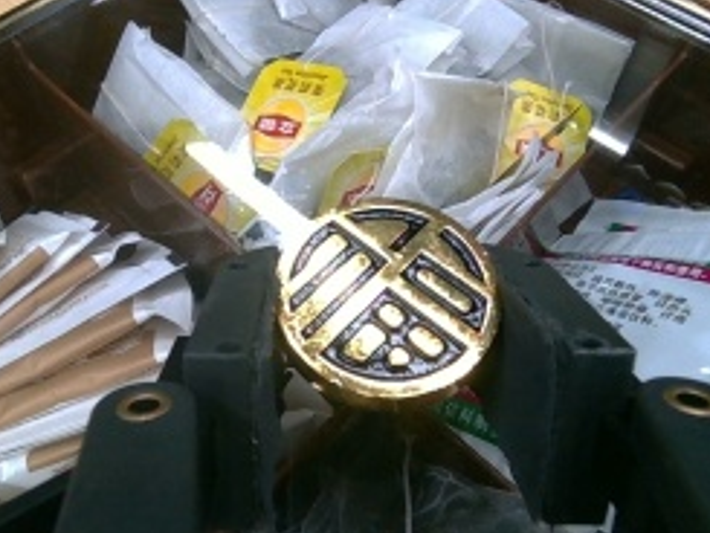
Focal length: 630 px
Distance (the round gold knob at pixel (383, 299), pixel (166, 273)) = 7 cm.
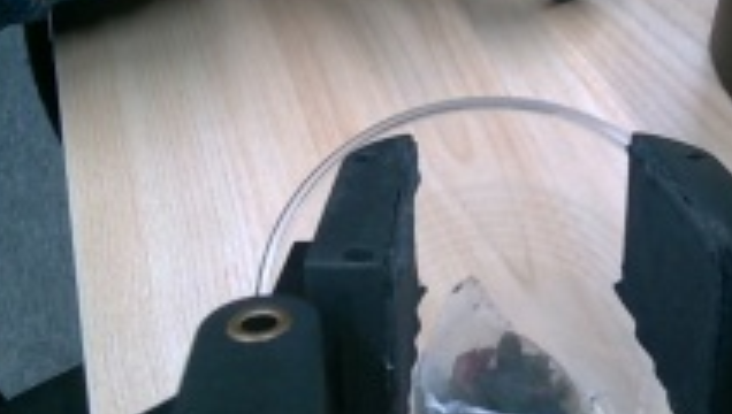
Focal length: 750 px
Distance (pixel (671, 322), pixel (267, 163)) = 18 cm.
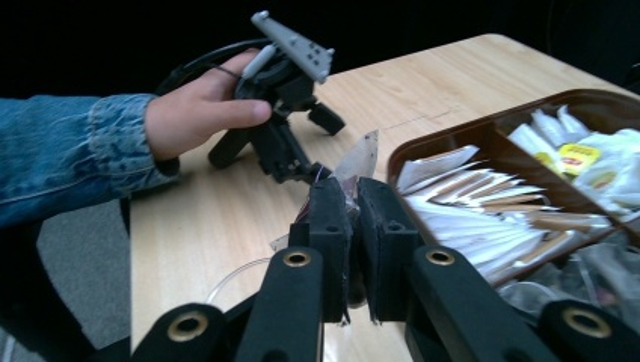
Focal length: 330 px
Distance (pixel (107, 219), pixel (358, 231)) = 131 cm.
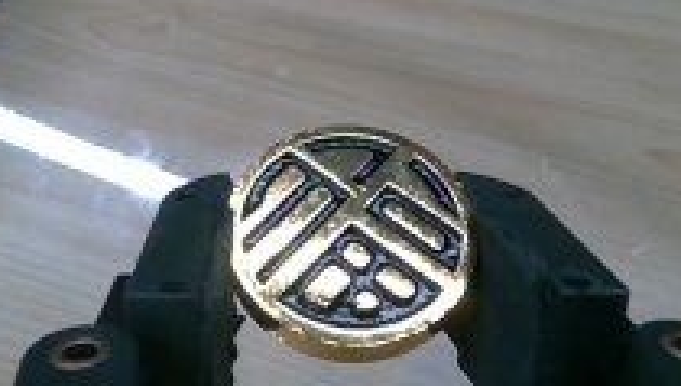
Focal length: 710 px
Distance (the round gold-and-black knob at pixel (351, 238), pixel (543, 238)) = 2 cm.
